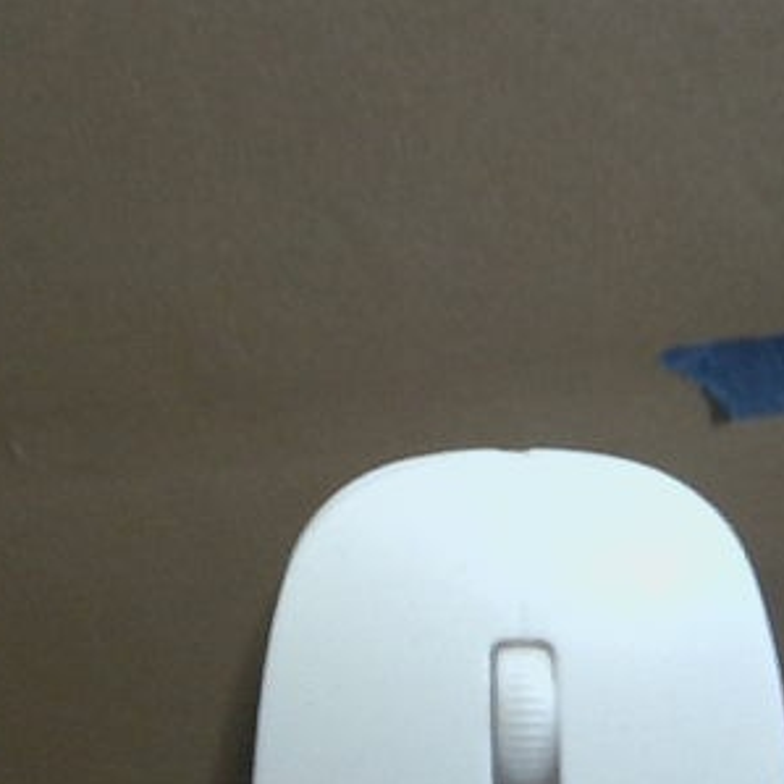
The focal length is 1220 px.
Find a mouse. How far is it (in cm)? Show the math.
Location: (525, 740)
Opposite edges: (260, 702), (782, 702)
Span in pixels = 782 − 260 = 522 px
True span ≈ 5.6 cm
Distance from the camera = focal length × true span / span in pixels = 1220 × 5.6 / 522 = 13.1 cm
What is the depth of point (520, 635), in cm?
13.2
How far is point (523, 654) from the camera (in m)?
0.13
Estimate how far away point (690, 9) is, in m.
0.15
